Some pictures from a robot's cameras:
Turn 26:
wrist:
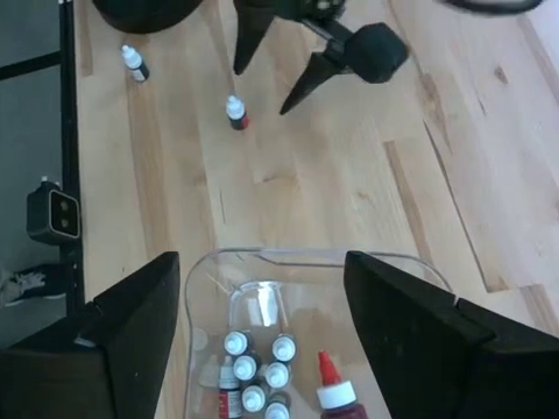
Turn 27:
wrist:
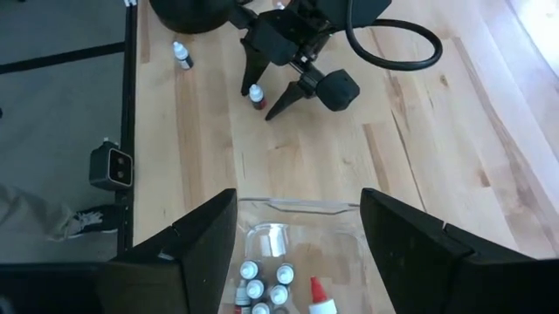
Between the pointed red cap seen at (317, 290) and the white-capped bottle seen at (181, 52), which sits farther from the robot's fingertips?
white-capped bottle
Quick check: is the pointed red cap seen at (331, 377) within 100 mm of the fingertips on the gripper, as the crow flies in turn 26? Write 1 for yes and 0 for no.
0
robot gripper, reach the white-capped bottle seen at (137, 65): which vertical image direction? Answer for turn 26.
up
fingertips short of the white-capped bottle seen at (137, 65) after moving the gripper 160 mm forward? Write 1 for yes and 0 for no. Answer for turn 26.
1
